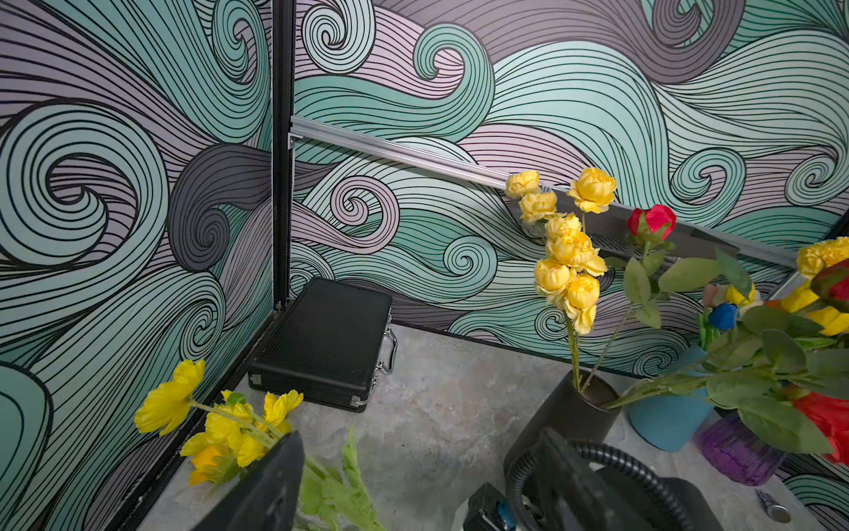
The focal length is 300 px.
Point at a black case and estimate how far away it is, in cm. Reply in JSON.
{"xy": [319, 347], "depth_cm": 55.3}
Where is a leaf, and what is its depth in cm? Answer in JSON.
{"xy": [691, 273], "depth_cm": 37.9}
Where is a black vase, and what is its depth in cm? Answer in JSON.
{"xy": [570, 412], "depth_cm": 39.9}
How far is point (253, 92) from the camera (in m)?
0.50
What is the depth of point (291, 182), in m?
0.67
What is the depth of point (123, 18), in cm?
27.7
